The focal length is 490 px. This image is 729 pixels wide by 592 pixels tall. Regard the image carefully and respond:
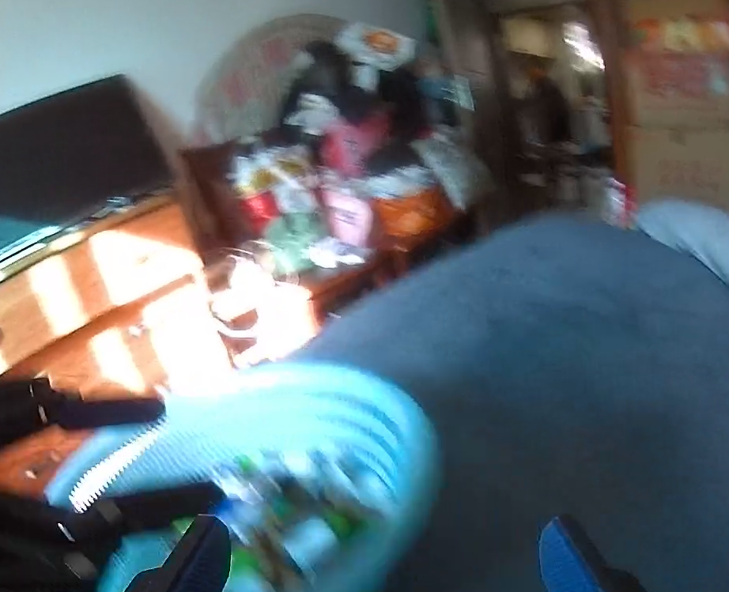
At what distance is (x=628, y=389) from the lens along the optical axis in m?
0.521

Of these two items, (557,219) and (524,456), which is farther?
(557,219)

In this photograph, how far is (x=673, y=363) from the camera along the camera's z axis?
1.795ft

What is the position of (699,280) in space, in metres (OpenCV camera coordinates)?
(0.625, -0.059, 0.764)

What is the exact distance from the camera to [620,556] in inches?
12.28

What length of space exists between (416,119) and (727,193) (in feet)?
4.194

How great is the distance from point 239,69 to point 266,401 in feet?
5.303

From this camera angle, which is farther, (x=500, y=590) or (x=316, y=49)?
(x=316, y=49)

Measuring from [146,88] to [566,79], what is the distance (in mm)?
4016

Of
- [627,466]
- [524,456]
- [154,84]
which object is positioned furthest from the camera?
[154,84]

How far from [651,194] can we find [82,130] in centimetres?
180.5

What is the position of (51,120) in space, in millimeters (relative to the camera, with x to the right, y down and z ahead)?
(-959, -598, 1224)

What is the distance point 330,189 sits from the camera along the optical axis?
5.730 feet

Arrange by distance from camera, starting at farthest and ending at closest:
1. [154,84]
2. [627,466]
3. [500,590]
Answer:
1. [154,84]
2. [627,466]
3. [500,590]

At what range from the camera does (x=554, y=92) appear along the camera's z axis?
427.9 cm

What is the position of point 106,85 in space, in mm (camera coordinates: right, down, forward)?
(-854, -748, 1369)

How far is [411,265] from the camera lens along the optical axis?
176.9cm

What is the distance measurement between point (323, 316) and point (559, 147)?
3.223m

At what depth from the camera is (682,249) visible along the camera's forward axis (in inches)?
35.35

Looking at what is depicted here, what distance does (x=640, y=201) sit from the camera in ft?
4.706

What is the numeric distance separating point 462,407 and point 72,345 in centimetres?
95.3

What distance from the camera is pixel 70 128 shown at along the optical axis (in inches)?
49.27

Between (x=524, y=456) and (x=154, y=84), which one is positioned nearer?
(x=524, y=456)
